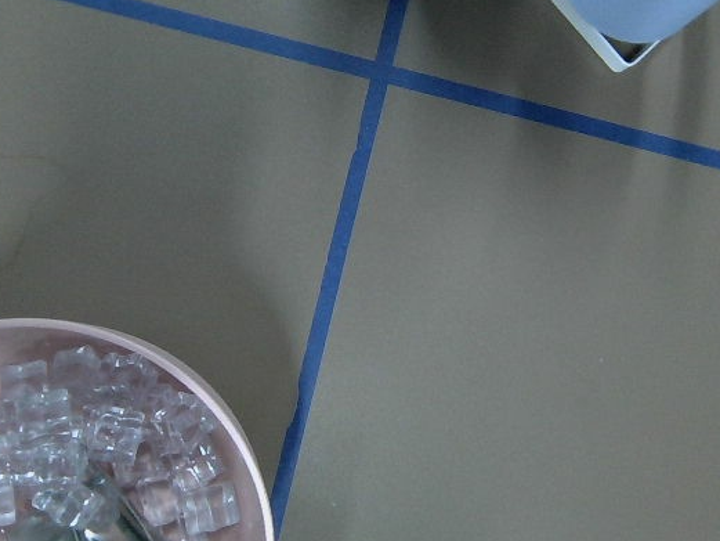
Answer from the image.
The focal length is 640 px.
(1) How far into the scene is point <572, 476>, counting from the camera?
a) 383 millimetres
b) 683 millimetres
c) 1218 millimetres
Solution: a
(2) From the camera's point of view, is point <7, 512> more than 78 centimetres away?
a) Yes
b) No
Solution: b
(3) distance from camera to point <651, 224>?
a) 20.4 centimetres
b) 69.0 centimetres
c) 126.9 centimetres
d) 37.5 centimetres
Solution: d
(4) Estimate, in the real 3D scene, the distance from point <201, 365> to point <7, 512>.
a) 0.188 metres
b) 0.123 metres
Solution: b
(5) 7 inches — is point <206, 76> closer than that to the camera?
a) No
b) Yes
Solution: a
